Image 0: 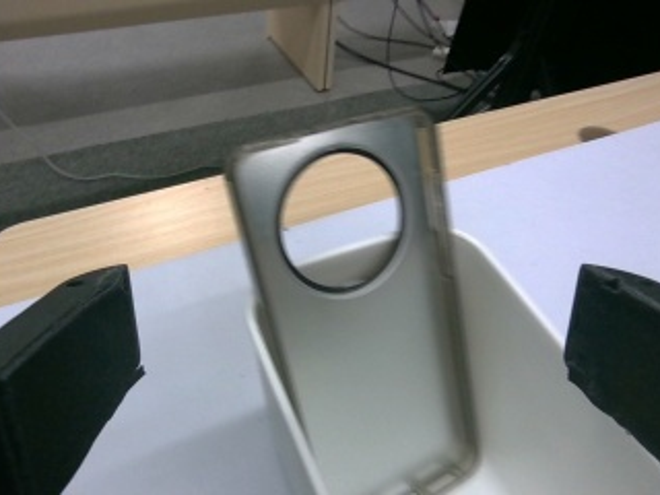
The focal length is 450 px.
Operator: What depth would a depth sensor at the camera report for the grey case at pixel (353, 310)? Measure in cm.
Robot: 17.1 centimeters
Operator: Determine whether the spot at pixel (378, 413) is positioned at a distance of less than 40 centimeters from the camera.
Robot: Yes
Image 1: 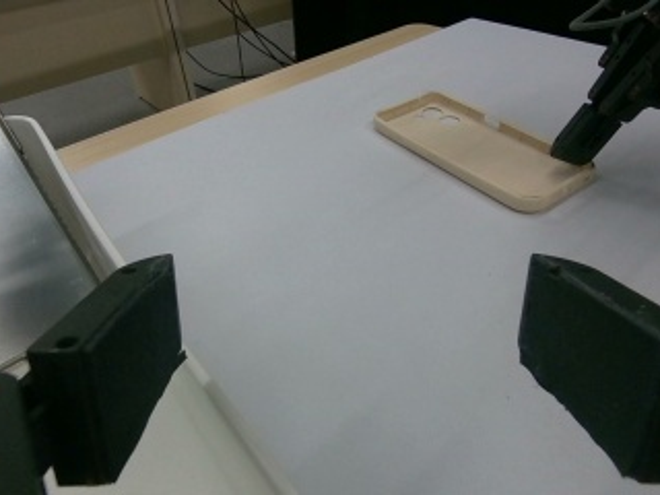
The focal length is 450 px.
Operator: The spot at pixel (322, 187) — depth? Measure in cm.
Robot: 33.7 centimeters
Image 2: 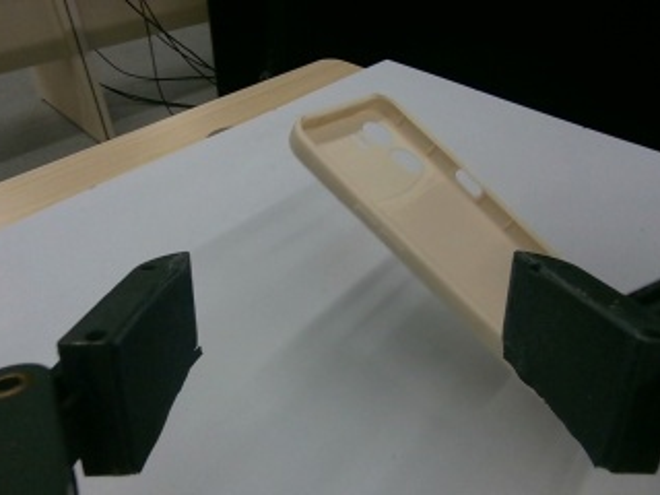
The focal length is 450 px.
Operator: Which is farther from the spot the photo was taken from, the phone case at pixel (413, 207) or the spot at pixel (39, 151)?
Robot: The spot at pixel (39, 151)
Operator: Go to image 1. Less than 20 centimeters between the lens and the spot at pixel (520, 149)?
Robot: No
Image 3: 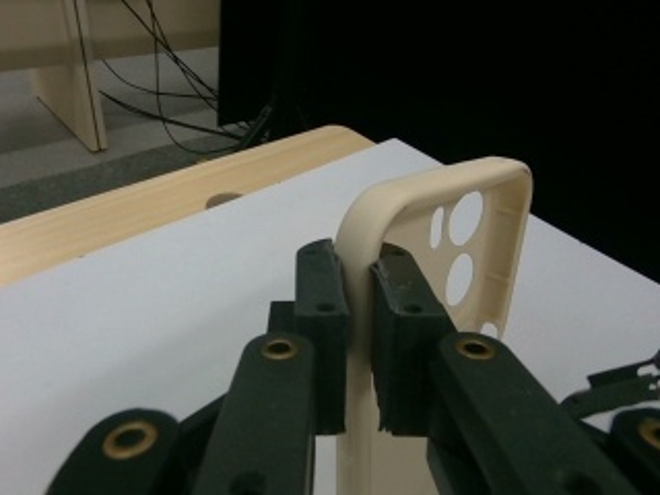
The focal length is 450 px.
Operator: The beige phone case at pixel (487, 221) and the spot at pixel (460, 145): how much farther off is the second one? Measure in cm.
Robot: 95.3 centimeters
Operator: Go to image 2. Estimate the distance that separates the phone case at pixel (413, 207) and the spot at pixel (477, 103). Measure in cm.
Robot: 31.4 centimeters
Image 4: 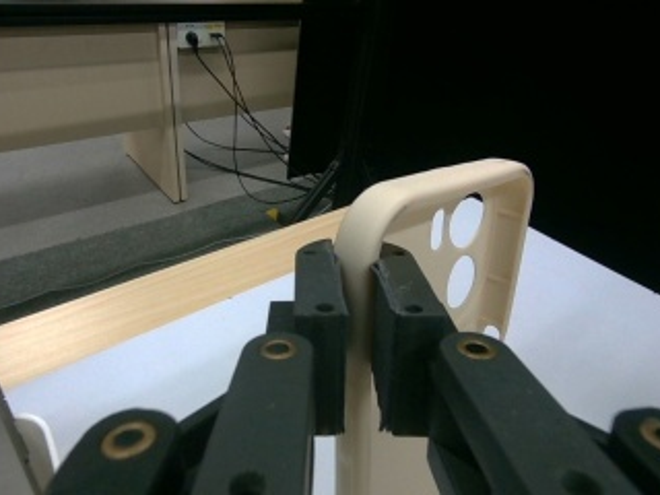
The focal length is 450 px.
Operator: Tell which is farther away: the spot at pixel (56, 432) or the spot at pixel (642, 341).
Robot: The spot at pixel (642, 341)
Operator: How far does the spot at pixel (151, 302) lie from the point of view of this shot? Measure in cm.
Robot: 44.4 centimeters
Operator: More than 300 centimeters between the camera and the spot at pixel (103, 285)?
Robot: No
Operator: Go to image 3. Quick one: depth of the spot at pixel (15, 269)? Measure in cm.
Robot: 34.4 centimeters
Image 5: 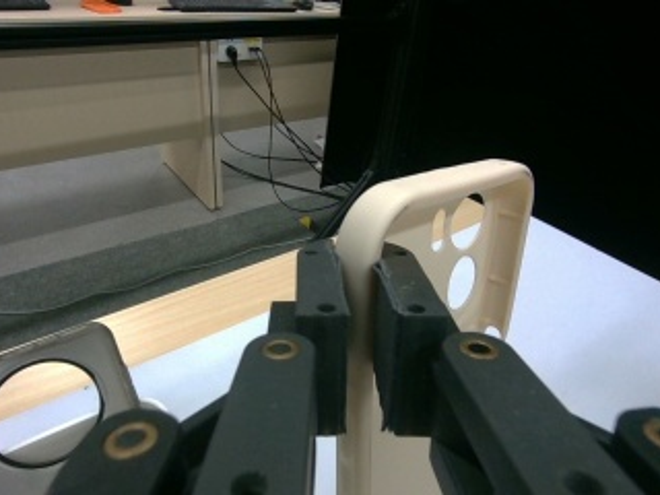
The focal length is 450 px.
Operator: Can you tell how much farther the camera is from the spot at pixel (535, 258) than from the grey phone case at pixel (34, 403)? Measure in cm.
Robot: 20.4 centimeters
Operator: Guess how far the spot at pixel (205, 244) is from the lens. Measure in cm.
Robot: 168.4 centimeters
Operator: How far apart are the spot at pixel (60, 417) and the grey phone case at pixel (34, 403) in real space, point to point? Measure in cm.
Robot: 5.5 centimeters
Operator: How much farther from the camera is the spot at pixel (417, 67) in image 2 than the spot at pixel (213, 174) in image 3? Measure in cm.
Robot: 70.3 centimeters
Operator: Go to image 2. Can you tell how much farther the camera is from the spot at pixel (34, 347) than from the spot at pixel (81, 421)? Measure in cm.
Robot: 17.9 centimeters
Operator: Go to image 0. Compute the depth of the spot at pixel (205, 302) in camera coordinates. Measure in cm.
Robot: 26.8 centimeters
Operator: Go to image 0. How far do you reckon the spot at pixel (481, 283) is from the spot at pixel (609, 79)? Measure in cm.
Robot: 136.1 centimeters
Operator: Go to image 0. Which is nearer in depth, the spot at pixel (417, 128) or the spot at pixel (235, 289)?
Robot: The spot at pixel (417, 128)
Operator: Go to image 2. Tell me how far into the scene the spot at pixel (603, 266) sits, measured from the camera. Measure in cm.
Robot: 31.5 centimeters
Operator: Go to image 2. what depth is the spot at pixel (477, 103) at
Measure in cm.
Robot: 49.1 centimeters
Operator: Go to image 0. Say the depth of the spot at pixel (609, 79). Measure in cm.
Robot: 124.2 centimeters
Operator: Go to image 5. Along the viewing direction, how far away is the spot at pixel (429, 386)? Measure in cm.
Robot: 8.1 centimeters
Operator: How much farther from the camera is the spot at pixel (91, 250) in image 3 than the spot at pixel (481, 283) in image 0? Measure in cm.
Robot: 19.6 centimeters
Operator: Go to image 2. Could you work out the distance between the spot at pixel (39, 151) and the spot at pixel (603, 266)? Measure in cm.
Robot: 184.9 centimeters
